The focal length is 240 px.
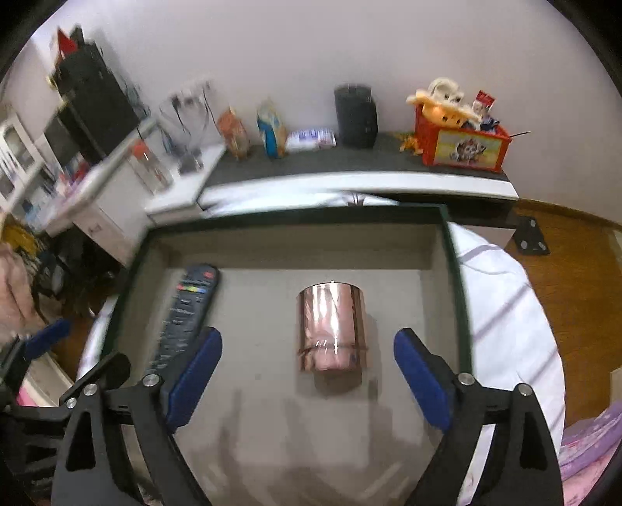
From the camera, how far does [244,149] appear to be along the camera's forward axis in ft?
2.977

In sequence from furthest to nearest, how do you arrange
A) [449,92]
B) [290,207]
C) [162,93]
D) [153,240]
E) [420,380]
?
[162,93]
[449,92]
[153,240]
[290,207]
[420,380]

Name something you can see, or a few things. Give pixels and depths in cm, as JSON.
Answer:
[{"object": "white striped cloth", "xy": [505, 296], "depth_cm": 15.0}, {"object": "red toy box", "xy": [462, 144], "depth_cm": 58.3}, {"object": "low dark shelf", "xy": [350, 159], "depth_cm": 76.8}, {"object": "shiny copper cup", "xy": [331, 326], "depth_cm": 13.0}]

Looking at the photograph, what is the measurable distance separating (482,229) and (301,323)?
85.2 cm

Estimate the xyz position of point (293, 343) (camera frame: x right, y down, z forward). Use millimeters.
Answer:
(-10, 58, 176)

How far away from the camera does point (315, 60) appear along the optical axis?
61.7cm

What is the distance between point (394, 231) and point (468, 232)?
0.331 feet

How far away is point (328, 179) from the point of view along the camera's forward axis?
731 millimetres

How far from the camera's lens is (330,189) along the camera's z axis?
70.4 cm

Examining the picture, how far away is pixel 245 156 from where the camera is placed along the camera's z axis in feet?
3.010

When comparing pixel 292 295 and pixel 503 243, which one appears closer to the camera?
pixel 292 295

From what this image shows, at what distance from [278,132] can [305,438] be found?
930 mm

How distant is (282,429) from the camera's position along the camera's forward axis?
14.2 centimetres

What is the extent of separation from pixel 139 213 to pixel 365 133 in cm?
95.9

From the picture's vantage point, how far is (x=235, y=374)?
0.560ft

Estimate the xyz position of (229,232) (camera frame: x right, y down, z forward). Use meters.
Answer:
(-0.067, -0.030, 0.201)

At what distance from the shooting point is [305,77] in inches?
26.76

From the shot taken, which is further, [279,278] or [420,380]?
[279,278]
